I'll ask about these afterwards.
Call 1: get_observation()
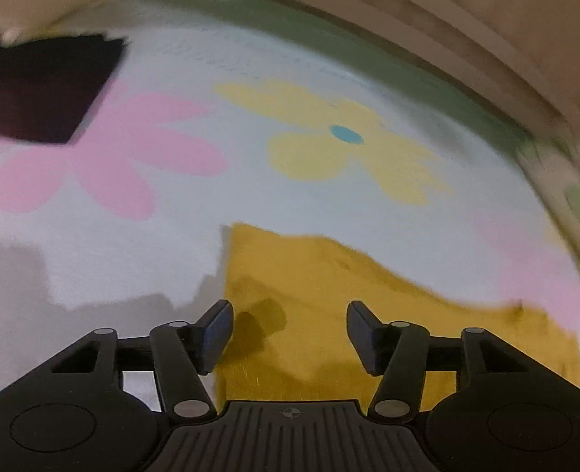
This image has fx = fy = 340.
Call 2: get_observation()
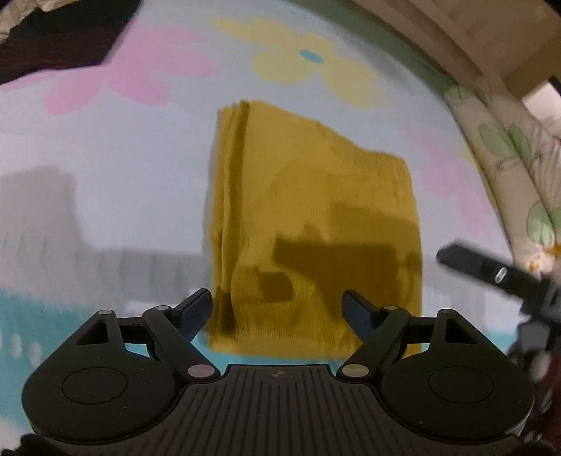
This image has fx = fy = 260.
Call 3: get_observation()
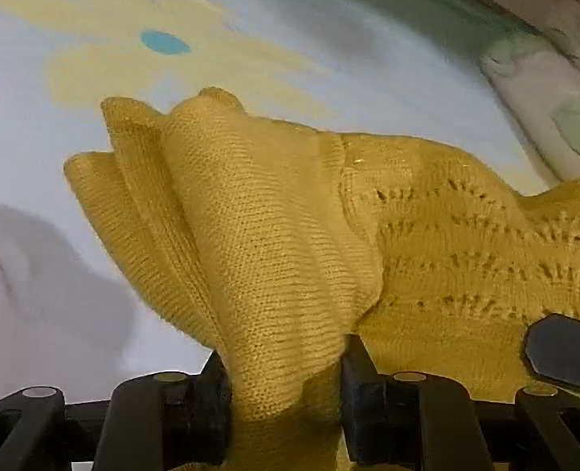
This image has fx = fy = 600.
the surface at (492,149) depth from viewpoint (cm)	72.2
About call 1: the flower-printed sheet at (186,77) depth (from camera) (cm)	38.1
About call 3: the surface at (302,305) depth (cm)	13.6
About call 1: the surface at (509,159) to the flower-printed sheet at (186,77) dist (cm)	75.3
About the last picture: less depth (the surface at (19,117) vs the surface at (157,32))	surface at (19,117)
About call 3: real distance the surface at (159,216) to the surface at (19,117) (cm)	29.5
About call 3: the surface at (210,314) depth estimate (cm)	13.7
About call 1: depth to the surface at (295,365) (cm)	19.2
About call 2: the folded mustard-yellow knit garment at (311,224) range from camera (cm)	21.8
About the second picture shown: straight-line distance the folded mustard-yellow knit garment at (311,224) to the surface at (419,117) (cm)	44.0
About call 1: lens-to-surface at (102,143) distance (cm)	25.8
